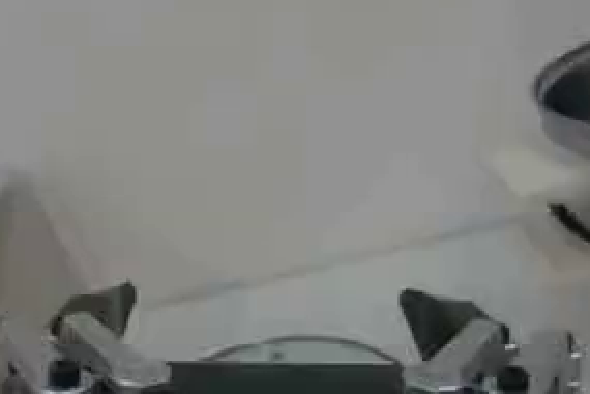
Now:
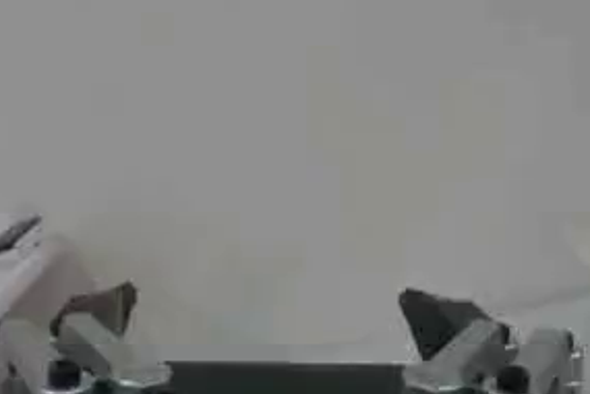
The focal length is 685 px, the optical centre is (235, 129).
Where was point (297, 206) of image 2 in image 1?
[245, 136]
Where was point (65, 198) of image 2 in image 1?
[17, 129]
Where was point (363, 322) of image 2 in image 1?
[308, 248]
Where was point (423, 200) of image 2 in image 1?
[366, 130]
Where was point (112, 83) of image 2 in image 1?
[62, 14]
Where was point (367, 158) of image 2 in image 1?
[313, 89]
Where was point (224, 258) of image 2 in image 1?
[175, 187]
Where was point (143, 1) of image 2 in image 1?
out of view
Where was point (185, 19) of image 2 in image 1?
out of view
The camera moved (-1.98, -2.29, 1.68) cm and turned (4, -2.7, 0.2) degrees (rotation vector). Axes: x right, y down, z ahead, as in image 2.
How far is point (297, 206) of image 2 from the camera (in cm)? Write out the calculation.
Match in image 1: (245, 136)
Lens distortion: small
With the camera's turn undone = (245, 136) rotated by (-4, 2.7, -0.2) degrees = (278, 184)
Shift in y = 184 − 206 = -22 px
Pixels from centre = 184 − 129 = 55 px
Depth = (focal length × move down − pixels from centre × move ahead) / shift = (685 × (-2.29) − 55 × 1.68) / (-22) = (-1568.65 − 92.4) / (-22) = -1661.05 / (-22) = 75.5 cm
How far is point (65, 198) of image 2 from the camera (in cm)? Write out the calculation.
Match in image 1: (17, 129)
Lens distortion: small
With the camera's turn undone = (17, 129) rotated by (-4, 2.7, -0.2) degrees = (52, 177)
Shift in y = 177 − 198 = -21 px
Pixels from centre = 177 − 129 = 48 px
Depth = (focal length × move down − pixels from centre × move ahead) / shift = (685 × (-2.29) − 48 × 1.68) / (-21) = (-1568.65 − 80.64) / (-21) = -1649.29 / (-21) = 78.5 cm
